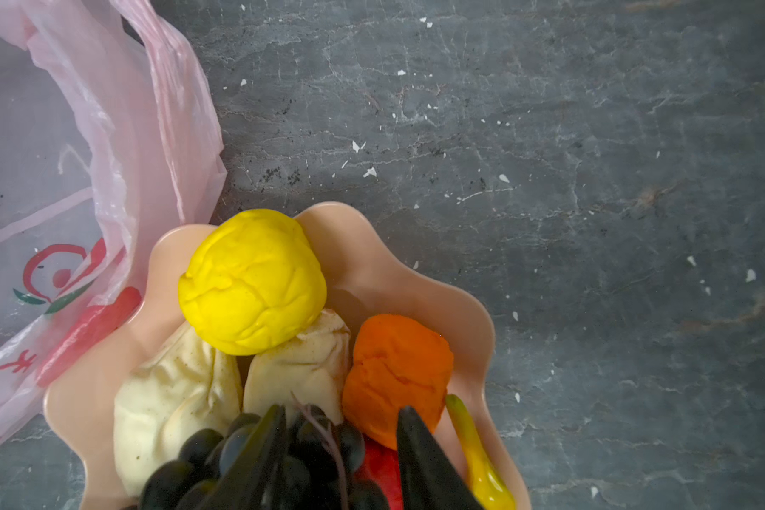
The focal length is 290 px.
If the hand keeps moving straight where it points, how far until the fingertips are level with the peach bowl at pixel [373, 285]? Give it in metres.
0.098
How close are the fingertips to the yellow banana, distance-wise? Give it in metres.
0.094
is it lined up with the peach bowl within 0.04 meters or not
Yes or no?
yes
